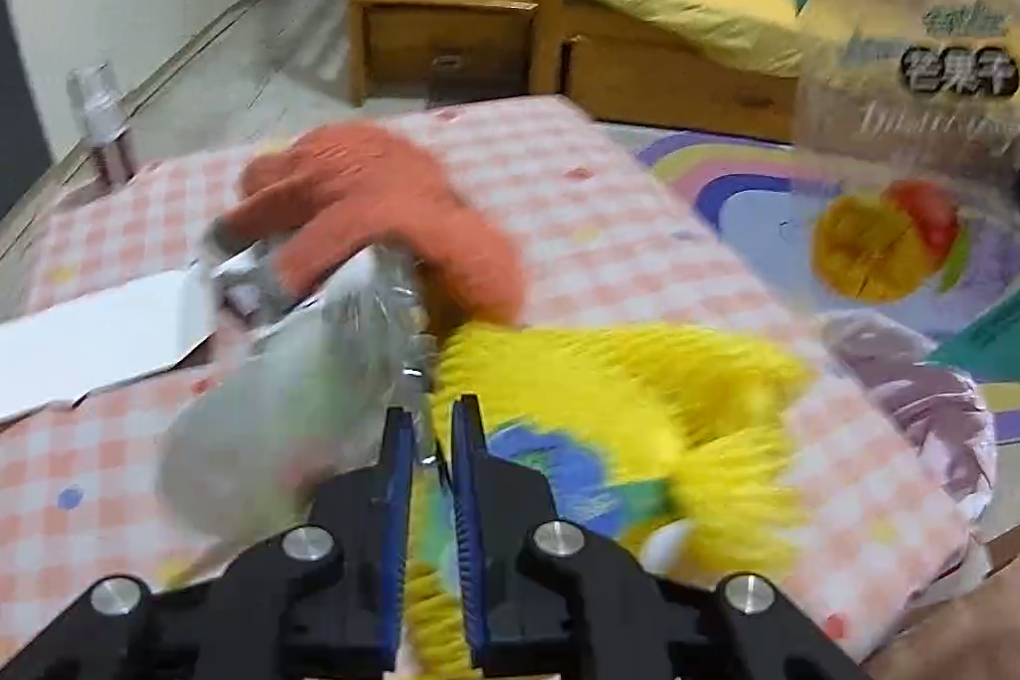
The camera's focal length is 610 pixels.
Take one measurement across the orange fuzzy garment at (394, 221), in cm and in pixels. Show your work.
Actual size ≈ 13.6 cm
Endpoints: (239, 198), (511, 239)
Size in pixels = √((511 − 239)² + (239 − 198)²) = 275 px
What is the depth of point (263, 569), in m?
0.071
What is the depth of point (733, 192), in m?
1.178
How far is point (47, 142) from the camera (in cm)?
111.5
